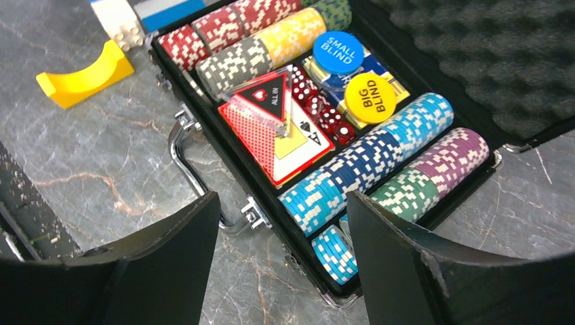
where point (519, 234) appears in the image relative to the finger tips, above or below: below
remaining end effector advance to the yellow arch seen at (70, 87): 148 mm
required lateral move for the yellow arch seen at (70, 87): left
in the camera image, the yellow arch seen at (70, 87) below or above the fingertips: above
